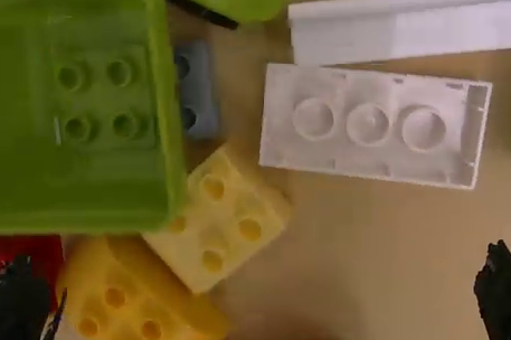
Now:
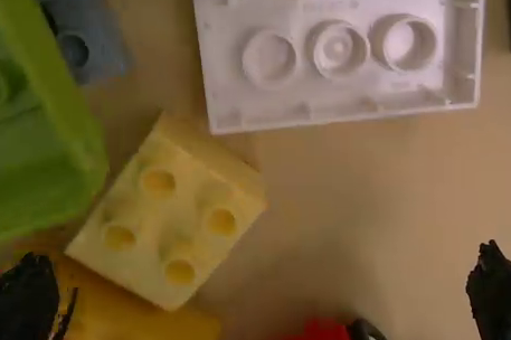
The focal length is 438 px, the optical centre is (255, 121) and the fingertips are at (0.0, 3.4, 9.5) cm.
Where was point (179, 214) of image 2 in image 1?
[221, 216]
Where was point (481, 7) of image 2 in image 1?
[485, 111]
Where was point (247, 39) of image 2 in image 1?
[300, 100]
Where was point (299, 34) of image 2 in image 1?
[338, 105]
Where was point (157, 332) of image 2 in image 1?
[182, 309]
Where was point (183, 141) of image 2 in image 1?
[238, 163]
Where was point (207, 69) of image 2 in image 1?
[266, 115]
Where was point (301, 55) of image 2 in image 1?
[337, 120]
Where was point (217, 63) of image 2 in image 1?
[275, 112]
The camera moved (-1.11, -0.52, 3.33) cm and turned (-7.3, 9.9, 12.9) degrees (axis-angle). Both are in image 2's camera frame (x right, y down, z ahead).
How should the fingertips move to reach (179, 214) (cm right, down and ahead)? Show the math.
Match in image 1: (221, 216)
Lens distortion: small
Corrected for the turn = (221, 216) rotated by (7.3, -9.9, -12.9) degrees = (161, 174)
Disparity in y = 174 − 214 = -40 px
Pixels from centre = 174 − 121 = 53 px
Depth = (focal length × move down − pixels from centre × move ahead) / disparity = (438 × (-0.52) − 53 × 3.33) / (-40) = (-227.76 − 176.49) / (-40) = -404.25 / (-40) = 10.1 cm
Right of the camera = (x − centre x) × depth / focal length = (179 − 255) × 10.1 / 438 = -1.8 cm
Down from the camera = (y − centre y) × depth / focal length = (214 − 121) × 10.1 / 438 = 2.1 cm
From the fingertips = (right, down, depth) − fingertips = (-1.8, 2.1, 10.1) − (0.0, 3.4, 9.5) = (-1.8, -1.3, 0.6) cm
Is that point where the fingertips would close? maybe
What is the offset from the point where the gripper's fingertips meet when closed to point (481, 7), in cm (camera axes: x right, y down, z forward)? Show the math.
Match in image 1: (485, 111)
Lens distortion: small
Corrected for the turn = (485, 111) rotated by (7.3, -9.9, -12.9) degrees = (386, 17)
Disparity in x = 386 − 481 = -95 px
Pixels from centre = 386 − 255 = 131 px
Depth = (focal length × move right − pixels from centre × move ahead) / disparity = (438 × (-1.11) − 131 × 3.33) / (-95) = (-486.18 − 436.23) / (-95) = -922.41 / (-95) = 9.7 cm
Right of the camera = (x − centre x) × depth / focal length = (481 − 255) × 9.7 / 438 = 5.0 cm
Down from the camera = (y − centre y) × depth / focal length = (7 − 121) × 9.7 / 438 = -2.5 cm
From the fingertips = (right, down, depth) − fingertips = (5.0, -2.5, 9.7) − (0.0, 3.4, 9.5) = (5.0, -5.9, 0.2) cm
Is that point where the fingertips would close? no
